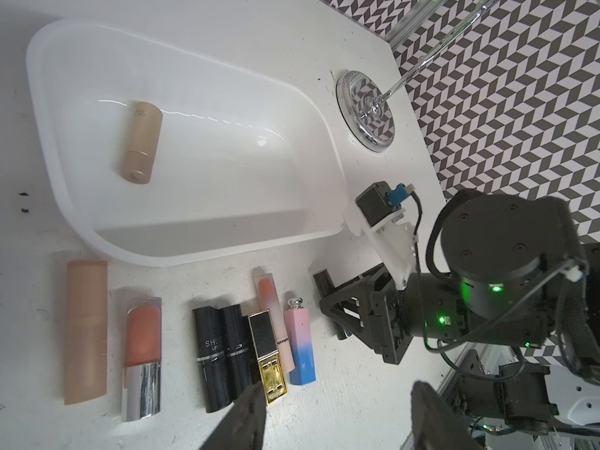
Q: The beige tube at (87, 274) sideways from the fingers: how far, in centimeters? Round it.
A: left: 16 centimeters
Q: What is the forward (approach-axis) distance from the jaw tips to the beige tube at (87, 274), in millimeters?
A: about 93 millimeters
